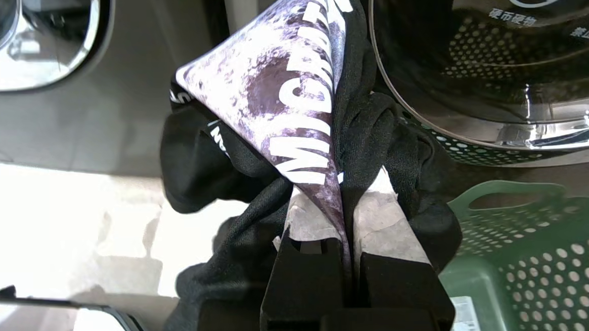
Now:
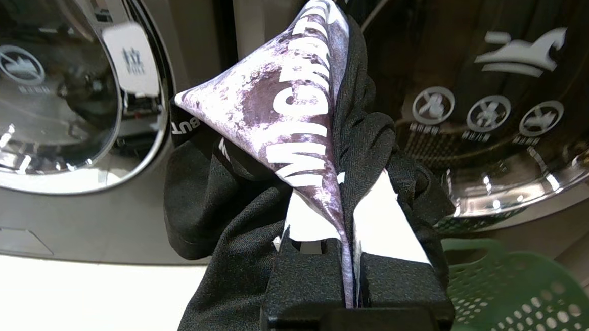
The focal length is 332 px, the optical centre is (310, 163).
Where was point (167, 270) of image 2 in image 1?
[149, 181]
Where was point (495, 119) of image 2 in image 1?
out of view
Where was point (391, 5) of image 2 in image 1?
out of view
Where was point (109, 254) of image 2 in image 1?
[77, 161]
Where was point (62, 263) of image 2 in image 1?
[26, 168]
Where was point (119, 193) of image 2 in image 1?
[66, 92]
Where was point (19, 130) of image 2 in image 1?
out of view
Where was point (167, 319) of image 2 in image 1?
[151, 234]
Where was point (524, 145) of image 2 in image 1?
out of view
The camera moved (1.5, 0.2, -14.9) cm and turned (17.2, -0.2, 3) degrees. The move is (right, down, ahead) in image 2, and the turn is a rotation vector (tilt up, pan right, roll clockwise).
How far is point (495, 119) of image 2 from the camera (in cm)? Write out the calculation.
Match in image 1: out of view, so can't triangulate
Estimated depth ≈ 44.6 cm
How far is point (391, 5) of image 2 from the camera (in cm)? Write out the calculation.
Match in image 1: out of view, so can't triangulate
Estimated depth ≈ 34.8 cm
